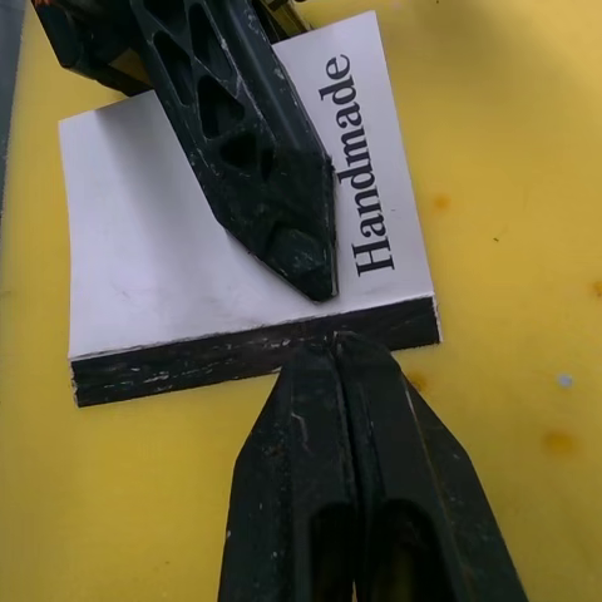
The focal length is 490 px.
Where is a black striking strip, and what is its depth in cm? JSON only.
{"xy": [228, 356], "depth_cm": 10.9}
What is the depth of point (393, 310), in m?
0.105
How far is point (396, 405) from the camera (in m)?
0.072
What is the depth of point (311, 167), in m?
0.106
